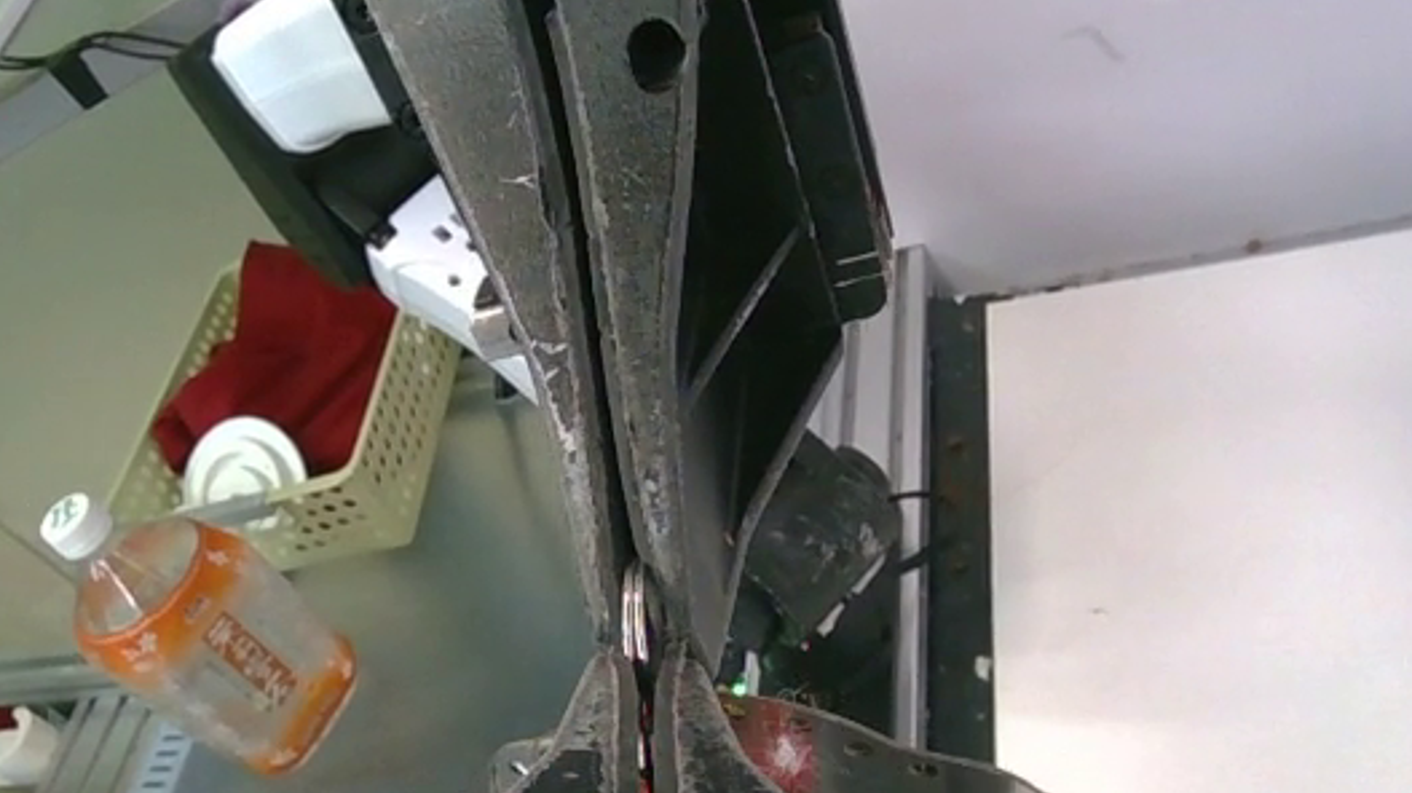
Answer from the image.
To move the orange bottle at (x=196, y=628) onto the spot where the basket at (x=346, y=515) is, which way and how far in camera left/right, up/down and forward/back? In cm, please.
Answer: right 3.8, up 6.3, forward 14.9
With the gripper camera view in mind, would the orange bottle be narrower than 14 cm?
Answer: Yes
